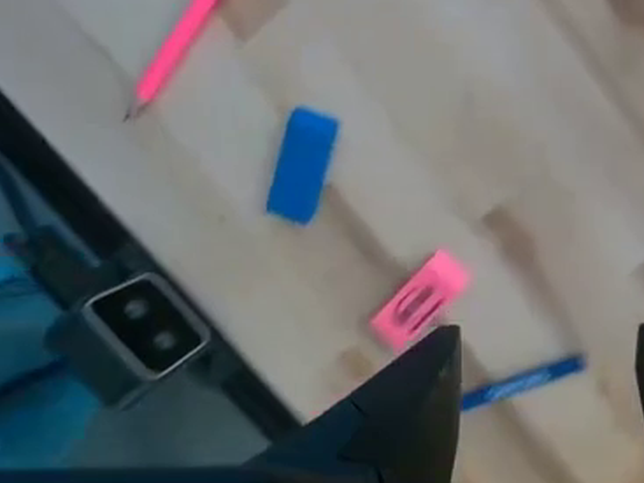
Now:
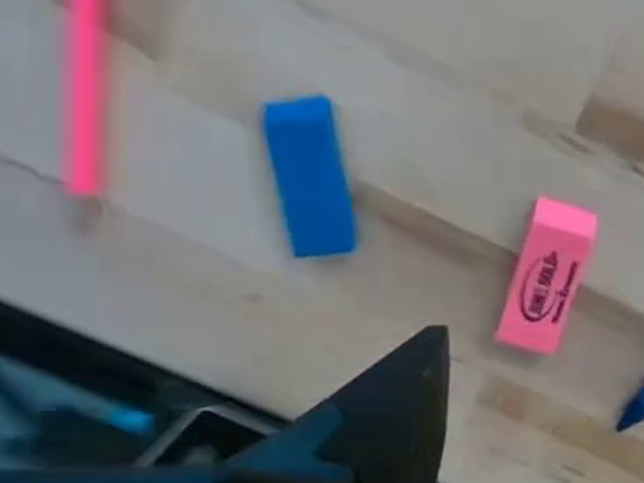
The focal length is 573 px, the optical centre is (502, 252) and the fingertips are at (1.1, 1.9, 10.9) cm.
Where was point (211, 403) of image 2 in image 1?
[152, 273]
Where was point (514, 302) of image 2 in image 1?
[392, 306]
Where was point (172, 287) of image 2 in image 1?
[169, 186]
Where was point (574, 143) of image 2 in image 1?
[477, 227]
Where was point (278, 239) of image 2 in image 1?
[261, 193]
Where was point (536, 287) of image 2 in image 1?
[410, 303]
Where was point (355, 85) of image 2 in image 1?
[360, 124]
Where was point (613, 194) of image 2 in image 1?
[485, 267]
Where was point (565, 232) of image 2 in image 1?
[444, 279]
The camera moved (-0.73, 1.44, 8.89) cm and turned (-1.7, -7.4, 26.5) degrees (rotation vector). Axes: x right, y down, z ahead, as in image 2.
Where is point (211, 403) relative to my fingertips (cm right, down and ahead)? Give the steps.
In image 1: (152, 273)
Lens distortion: small
With the camera's turn undone = (152, 273) rotated by (1.7, 7.4, -26.5) degrees = (284, 383)
Disparity in x = 284 - 211 = 73 px
Pixels from centre = 284 - 502 = -218 px
Depth = (focal length * move right - pixels from centre * move ahead) / disparity = (573 * (-0.73) - (-218) * 8.89) / 73 = (-418.29 - (-1938.02)) / 73 = 1519.73 / 73 = 20.8 cm
Right of the camera = (x - centre x) * depth / focal length = (211 - 502) * 20.8 / 573 = -10.6 cm
Down from the camera = (y - centre y) * depth / focal length = (403 - 252) * 20.8 / 573 = 5.5 cm
From the fingertips = (right, down, depth) - fingertips = (-10.6, 5.5, 20.8) - (1.1, 1.9, 10.9) = (-11.7, 3.6, 9.9) cm
Is that point where the fingertips would close? no
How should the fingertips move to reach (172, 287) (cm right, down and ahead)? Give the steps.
In image 1: (169, 186)
Lens distortion: small
With the camera's turn undone = (169, 186) rotated by (1.7, 7.4, -26.5) degrees = (261, 304)
Disparity in x = 261 - 172 = 89 px
Pixels from centre = 261 - 502 = -241 px
Depth = (focal length * move right - pixels from centre * move ahead) / disparity = (573 * (-0.73) - (-241) * 8.89) / 89 = (-418.29 - (-2142.49)) / 89 = 1724.2 / 89 = 19.4 cm
Right of the camera = (x - centre x) * depth / focal length = (172 - 502) * 19.4 / 573 = -11.2 cm
Down from the camera = (y - centre y) * depth / focal length = (287 - 252) * 19.4 / 573 = 1.2 cm
From the fingertips = (right, down, depth) - fingertips = (-11.2, 1.2, 19.4) - (1.1, 1.9, 10.9) = (-12.3, -0.7, 8.5) cm
Is that point where the fingertips would close? no
